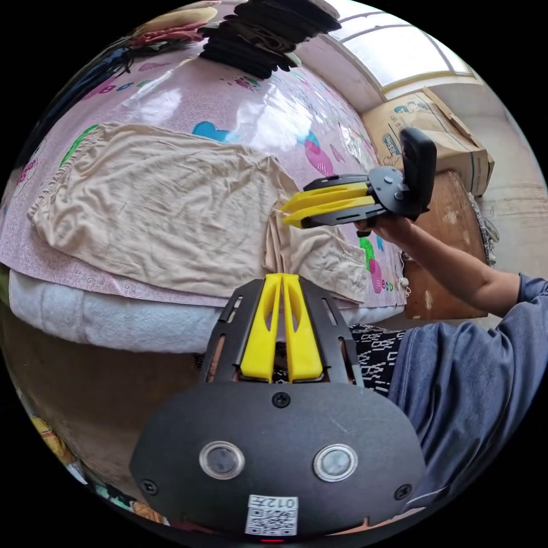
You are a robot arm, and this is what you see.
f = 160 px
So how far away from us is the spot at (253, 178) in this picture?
8.4 inches
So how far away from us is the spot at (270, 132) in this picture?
10.2 inches
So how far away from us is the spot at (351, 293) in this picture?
12.8 inches
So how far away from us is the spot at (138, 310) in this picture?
4.9 inches
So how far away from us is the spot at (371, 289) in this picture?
17.2 inches
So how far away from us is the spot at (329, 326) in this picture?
3.1 inches
